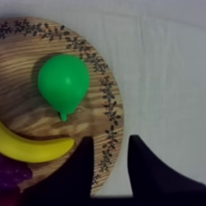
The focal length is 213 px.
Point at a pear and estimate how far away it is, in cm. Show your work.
Location: (65, 82)
Edge pixels: (48, 59), (80, 101)
Size in the image = sqrt((80 - 48)^2 + (101 - 59)^2) = 53 px
True size ≈ 7.1 cm
Depth = focal length * true size / size in the image = 213 * 7.1 / 53 = 28.5 cm
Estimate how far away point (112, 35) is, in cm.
34.9
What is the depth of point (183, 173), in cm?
46.5
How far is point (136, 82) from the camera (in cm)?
37.8
